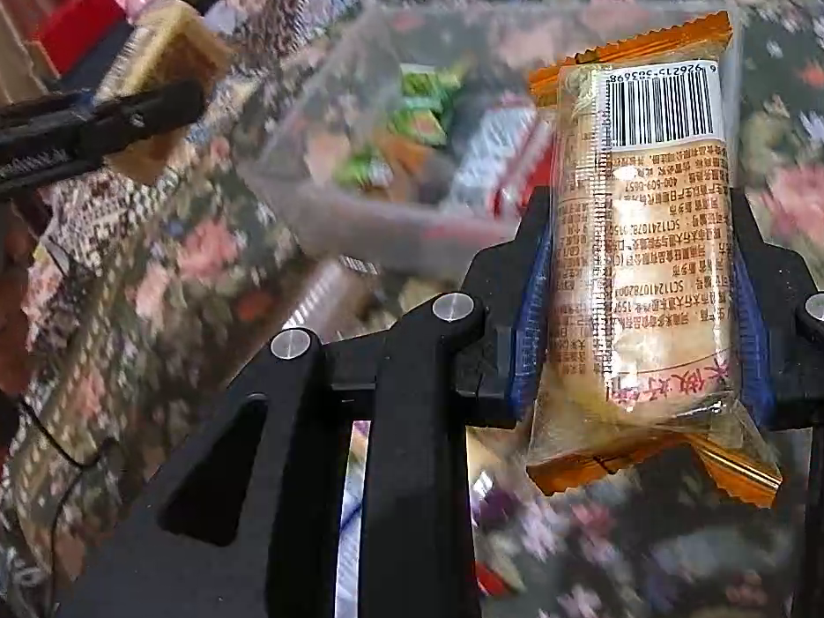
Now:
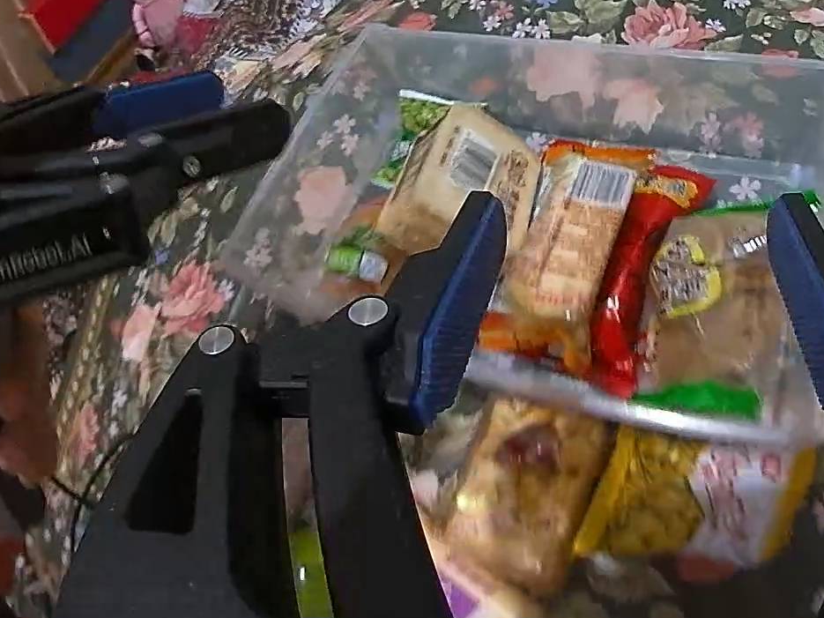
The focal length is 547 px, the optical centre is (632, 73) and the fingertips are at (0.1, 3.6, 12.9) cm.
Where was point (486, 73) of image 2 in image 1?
[467, 51]
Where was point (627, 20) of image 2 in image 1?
[584, 9]
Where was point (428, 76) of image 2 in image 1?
[420, 57]
